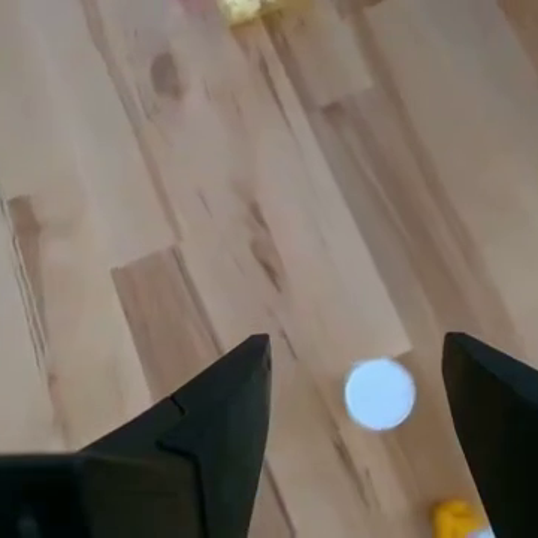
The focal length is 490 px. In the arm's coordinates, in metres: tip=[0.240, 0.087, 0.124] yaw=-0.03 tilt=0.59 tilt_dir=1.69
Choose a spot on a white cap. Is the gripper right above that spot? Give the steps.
White cap: at (380, 386)
Going straight down, the gripper lands at: (366, 363)
Error right in the picture ≈ 0.005 m
Error up in the picture ≈ -0.009 m
Picture right, in the arm's axes = (cos(yaw), sin(yaw)) = (cos(-0.03), sin(-0.03)) = (1.000, -0.030)
Picture up, in the arm's axes = (-sin(yaw), cos(yaw)) = (0.030, 1.000)
Move = error right · picture right + error up · picture up = 0.005 · (1.000, -0.030) + (-0.009) · (0.030, 1.000) = (0.005, -0.009) m
Target = tip + move = (0.240, 0.087) + (0.005, -0.009) = (0.245, 0.078) m
Length of the move = √(0.005² + (-0.009)²) = 0.010 m
Lined up (within 0.02 m)? 0.010 < 0.02, so yes
